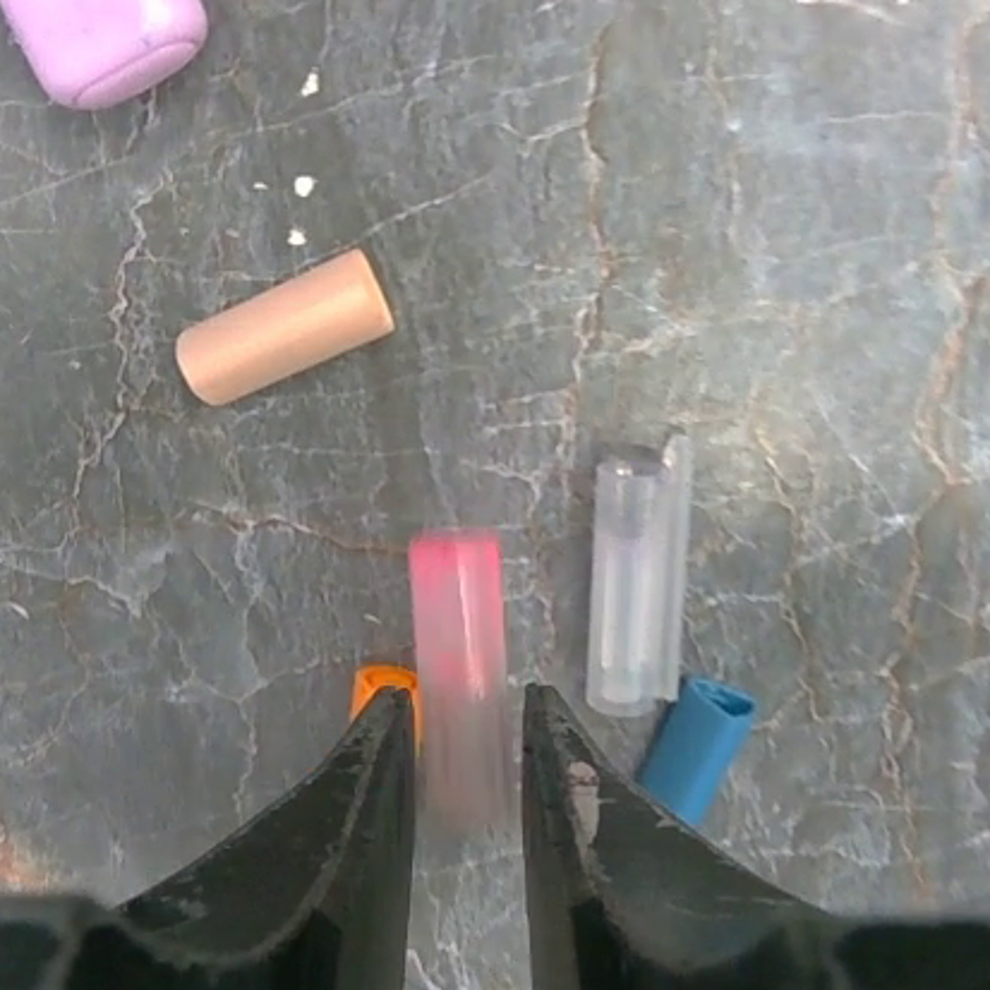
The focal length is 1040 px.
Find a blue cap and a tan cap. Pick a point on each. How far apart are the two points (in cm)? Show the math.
Blue cap: pixel (708, 720), depth ≈ 16.7 cm
Tan cap: pixel (320, 312), depth ≈ 14.8 cm
Offset in the image plane ≈ 8.5 cm
Depth offset = 16.7 − 14.8 = 1.9 cm
Total distance = √(offset in the image plane² + depth offset²) = √(8.5² + 1.9²) = 8.7 cm
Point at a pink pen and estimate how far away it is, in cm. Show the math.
Location: (109, 46)
Edges: (25, 55), (195, 55)
Apparent span = 195 − 25 = 170 px
Actual span ≈ 2.1 cm
Depth = focal length × actual span / apparent span = 1040 × 2.1 / 170 = 12.8 cm
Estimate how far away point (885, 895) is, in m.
0.187
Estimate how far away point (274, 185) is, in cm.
15.1
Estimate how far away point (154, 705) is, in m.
0.180
